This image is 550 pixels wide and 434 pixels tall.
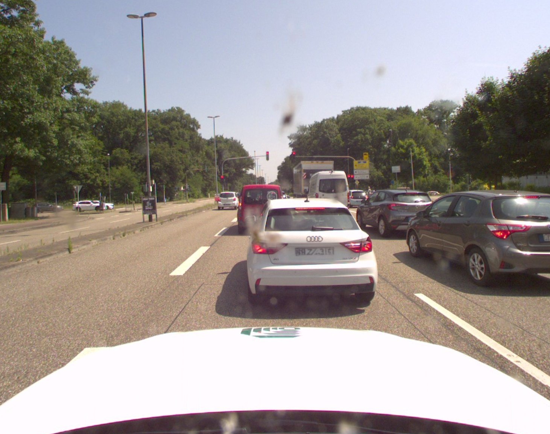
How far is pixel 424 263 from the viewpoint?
7.65m

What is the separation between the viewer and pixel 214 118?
41.8m

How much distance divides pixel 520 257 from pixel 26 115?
76.7 ft

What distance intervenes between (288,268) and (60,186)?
78.3m

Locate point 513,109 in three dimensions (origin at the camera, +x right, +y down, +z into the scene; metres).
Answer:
(12.10, -5.43, 18.52)

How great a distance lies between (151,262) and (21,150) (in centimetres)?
2635

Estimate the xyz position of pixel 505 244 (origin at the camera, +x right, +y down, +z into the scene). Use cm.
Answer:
(336, 38, 548)

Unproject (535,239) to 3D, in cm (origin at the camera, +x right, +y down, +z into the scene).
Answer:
(382, 32, 550)

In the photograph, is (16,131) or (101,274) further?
(16,131)

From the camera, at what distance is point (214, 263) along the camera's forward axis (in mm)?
7829

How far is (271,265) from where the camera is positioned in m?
4.61

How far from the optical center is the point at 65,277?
6.64 meters

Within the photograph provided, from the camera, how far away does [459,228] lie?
6.39 m

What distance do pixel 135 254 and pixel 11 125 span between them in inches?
713

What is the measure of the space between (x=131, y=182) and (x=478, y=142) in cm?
6649

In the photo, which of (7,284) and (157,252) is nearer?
(7,284)

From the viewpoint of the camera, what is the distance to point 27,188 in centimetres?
7438

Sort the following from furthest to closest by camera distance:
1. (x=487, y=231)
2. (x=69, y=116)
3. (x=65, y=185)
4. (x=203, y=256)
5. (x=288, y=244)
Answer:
(x=65, y=185), (x=69, y=116), (x=203, y=256), (x=487, y=231), (x=288, y=244)

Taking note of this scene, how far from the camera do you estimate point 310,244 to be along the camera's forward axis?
4652mm

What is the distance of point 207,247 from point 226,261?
2230mm

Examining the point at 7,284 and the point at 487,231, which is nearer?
the point at 487,231

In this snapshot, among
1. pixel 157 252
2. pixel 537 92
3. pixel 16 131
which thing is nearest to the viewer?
pixel 157 252

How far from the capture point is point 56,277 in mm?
6638
